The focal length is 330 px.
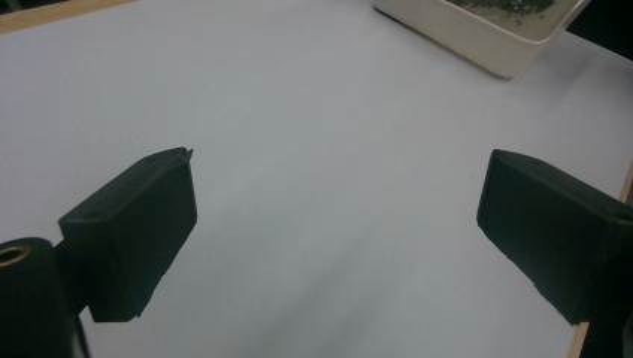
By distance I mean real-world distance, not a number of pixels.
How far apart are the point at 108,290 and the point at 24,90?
29.3 cm

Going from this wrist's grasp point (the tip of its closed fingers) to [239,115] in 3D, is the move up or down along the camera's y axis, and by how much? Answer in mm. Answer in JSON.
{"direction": "up", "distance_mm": 50}

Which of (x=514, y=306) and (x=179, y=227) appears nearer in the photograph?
(x=179, y=227)

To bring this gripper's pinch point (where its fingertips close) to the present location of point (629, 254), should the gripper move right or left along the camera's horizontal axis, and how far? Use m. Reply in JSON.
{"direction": "right", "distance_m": 0.053}

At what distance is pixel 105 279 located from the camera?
0.062 metres

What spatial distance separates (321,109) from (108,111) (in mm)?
177

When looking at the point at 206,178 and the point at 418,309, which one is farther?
the point at 206,178

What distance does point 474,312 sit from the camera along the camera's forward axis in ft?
0.663

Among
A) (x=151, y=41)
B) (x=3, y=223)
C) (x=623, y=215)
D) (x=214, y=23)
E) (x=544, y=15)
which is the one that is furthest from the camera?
(x=544, y=15)

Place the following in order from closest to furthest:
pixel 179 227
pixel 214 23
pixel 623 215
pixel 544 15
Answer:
pixel 623 215, pixel 179 227, pixel 214 23, pixel 544 15

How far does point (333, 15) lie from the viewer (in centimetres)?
41.3

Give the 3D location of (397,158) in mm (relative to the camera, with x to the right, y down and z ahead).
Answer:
(69, -17, 273)

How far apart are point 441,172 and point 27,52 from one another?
37.9 centimetres

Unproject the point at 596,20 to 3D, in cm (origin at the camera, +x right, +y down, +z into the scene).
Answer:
(43.6, -24.8, 50.1)

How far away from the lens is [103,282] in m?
0.062

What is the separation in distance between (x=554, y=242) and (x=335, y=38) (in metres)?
0.359

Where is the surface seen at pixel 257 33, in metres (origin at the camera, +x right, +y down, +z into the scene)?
(-0.066, -0.163, 0.361)

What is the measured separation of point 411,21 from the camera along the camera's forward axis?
0.406 m

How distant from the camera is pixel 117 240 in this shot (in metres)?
0.061

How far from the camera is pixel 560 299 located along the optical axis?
69 mm

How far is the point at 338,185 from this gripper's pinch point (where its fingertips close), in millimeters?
140

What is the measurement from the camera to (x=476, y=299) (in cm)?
20.8

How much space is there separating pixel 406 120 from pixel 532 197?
0.793 feet

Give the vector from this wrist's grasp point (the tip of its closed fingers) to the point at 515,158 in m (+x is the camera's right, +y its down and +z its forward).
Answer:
(0.048, -0.001, -0.023)

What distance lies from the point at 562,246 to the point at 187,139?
244 millimetres

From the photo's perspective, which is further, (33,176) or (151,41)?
(151,41)

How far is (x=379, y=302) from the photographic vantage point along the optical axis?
19.7 cm
